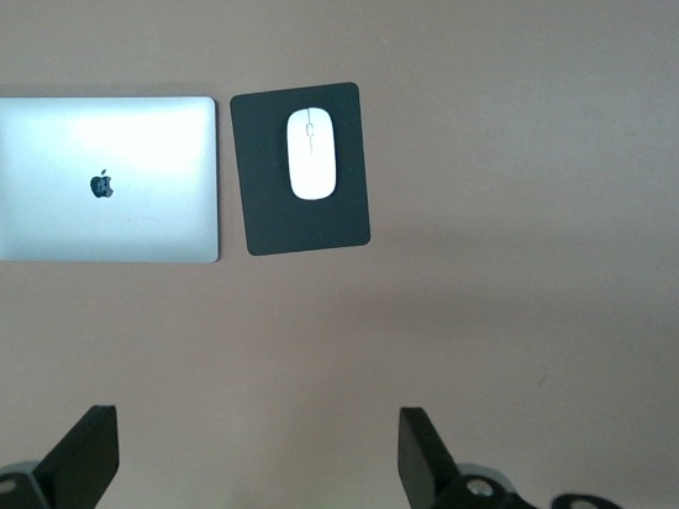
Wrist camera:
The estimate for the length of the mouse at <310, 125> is 11.4 centimeters.
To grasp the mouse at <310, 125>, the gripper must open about 5.9 centimeters.
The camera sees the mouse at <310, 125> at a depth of 59.6 centimeters.
